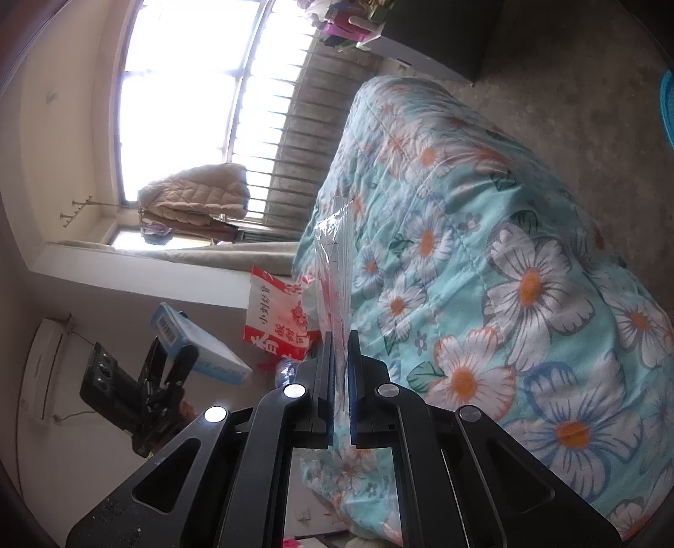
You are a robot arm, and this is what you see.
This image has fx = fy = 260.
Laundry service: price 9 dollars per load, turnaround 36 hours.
Tell me: the surface at (476, 381) or the point at (287, 371), which is nearer the camera?
Answer: surface at (476, 381)
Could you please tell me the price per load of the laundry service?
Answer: The price is 9 dollars per load.
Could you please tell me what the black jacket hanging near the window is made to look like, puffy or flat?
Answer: The jacket near the window is tan rather than black, and it looks puffy.
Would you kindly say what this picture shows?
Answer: It shows a gripper holding a piece of clear plastic over a flower-patterned bed in a room with a bright window.
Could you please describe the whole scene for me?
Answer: The photo, turned on its side, shows a room with a bed covered in light blue fabric patterned with large flowers, and a bright window beyond it. A dark two-fingered gripper holds a clear plastic wrapper or bag, with a red and white package and a blue and white box nearby. A puffy tan jacket hangs near the window, and the floor looks bare and grey.
